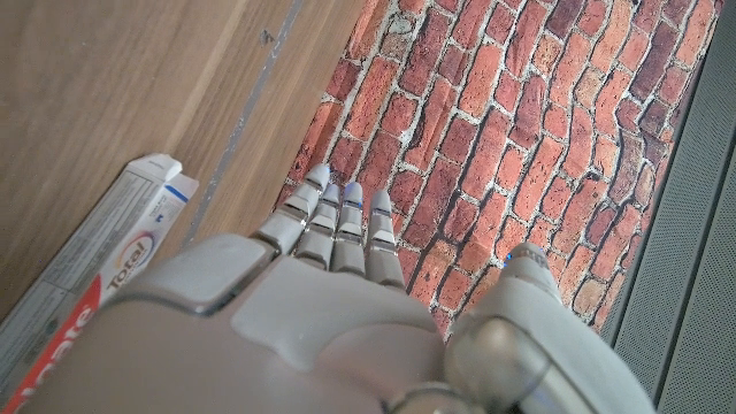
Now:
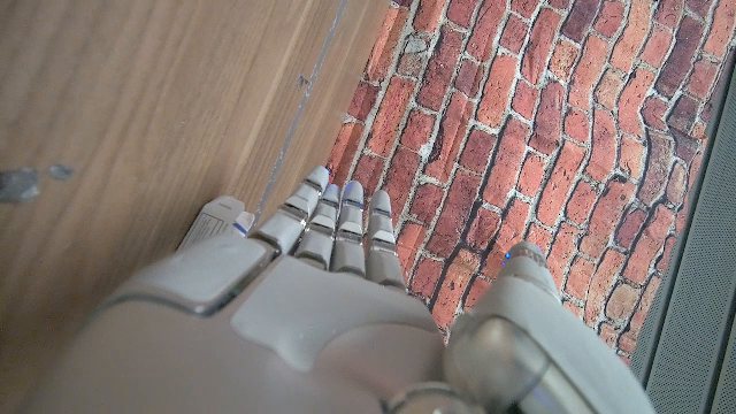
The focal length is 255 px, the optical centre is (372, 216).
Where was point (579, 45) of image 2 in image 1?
[561, 41]
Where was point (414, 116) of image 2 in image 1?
[396, 100]
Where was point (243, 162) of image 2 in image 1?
[187, 119]
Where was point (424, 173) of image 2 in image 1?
[404, 159]
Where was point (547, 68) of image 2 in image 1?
[531, 62]
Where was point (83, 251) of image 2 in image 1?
out of view
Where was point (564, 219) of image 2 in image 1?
[539, 213]
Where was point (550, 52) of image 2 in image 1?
[534, 45]
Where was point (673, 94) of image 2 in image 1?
[645, 98]
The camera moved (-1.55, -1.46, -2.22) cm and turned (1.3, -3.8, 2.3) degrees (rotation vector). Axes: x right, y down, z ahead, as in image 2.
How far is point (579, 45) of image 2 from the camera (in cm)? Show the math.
Same point in image 1: (561, 41)
Lens distortion: small, but non-square pixels can throw off triangulation
Depth ≈ 62.3 cm
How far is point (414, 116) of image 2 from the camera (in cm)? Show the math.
Same point in image 1: (396, 100)
Lens distortion: small, but non-square pixels can throw off triangulation
Depth ≈ 58.1 cm
